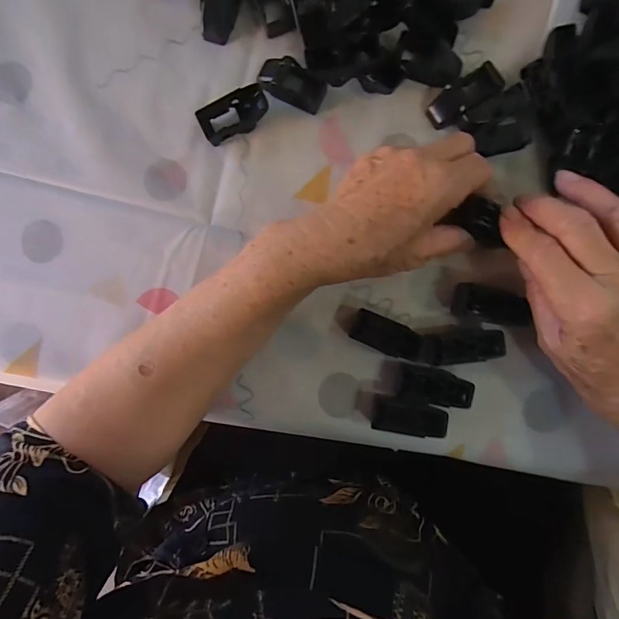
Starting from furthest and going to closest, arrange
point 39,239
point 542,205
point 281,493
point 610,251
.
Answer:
point 281,493, point 39,239, point 542,205, point 610,251

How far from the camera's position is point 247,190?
0.30 metres

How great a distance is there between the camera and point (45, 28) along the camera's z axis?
0.30 m

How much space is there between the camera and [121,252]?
0.30m

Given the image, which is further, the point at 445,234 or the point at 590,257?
the point at 445,234

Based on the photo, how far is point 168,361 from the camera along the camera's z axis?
234 millimetres

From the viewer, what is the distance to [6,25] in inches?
11.82

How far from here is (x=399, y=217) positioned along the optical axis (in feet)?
0.75

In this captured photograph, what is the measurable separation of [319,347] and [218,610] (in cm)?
16.6

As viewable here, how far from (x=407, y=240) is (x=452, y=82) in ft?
0.43

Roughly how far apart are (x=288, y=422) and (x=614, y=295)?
0.21m

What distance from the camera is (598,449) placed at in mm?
278

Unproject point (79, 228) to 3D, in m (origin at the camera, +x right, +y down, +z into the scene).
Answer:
(-0.172, -0.061, 0.299)

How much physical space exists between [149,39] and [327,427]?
12.43 inches

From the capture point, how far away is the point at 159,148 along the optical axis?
0.30 m

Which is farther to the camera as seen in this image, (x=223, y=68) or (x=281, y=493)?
(x=281, y=493)

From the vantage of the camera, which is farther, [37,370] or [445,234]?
[37,370]

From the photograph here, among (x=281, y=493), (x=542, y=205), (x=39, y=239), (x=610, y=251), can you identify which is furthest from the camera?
(x=281, y=493)

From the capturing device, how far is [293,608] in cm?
23.2

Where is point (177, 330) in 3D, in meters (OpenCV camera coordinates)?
(-0.079, 0.013, 0.239)

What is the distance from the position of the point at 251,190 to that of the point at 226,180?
2.0cm

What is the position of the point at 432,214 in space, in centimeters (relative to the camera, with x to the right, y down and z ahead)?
(7.2, -5.6, 23.4)

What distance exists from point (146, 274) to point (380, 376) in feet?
0.62
